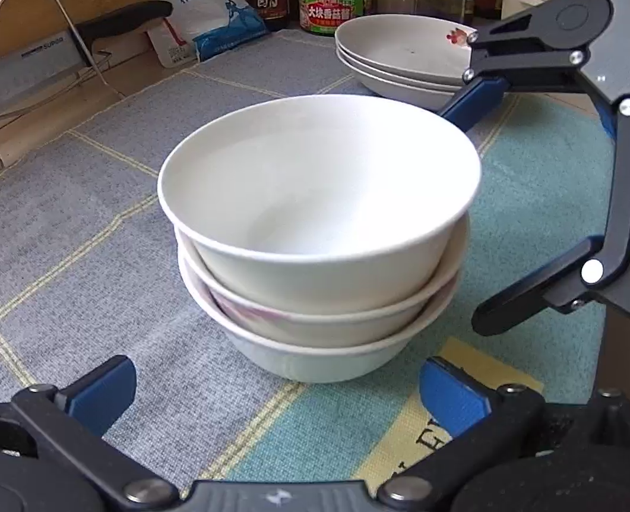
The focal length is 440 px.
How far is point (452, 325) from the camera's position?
0.686ft

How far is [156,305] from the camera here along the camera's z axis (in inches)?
8.44

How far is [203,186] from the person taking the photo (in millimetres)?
170

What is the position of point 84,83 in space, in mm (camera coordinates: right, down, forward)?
(-271, -207, 446)

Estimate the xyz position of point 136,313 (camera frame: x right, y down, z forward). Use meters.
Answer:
(-0.090, 0.029, 0.211)

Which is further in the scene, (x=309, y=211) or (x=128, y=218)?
(x=128, y=218)

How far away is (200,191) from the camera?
0.17 m

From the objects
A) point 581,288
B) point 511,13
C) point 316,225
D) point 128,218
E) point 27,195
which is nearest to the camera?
point 581,288

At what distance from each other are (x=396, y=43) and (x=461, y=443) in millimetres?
446

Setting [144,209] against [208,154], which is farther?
[144,209]

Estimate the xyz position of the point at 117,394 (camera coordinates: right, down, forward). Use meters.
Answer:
(-0.056, 0.040, 0.113)

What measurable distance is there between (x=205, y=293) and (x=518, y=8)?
25.69 inches

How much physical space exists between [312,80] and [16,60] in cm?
28.5

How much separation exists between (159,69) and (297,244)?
0.38 metres

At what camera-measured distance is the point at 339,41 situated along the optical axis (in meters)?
0.37

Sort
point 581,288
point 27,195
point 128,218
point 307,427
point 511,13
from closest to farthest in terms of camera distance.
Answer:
point 581,288
point 307,427
point 128,218
point 27,195
point 511,13

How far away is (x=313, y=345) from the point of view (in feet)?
0.45

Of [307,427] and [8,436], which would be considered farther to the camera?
[307,427]

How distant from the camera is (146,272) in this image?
23.0cm

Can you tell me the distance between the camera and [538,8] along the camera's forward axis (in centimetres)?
17.6

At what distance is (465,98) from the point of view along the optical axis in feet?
0.64

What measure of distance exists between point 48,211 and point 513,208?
1.042ft

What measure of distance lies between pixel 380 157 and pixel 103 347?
0.16m
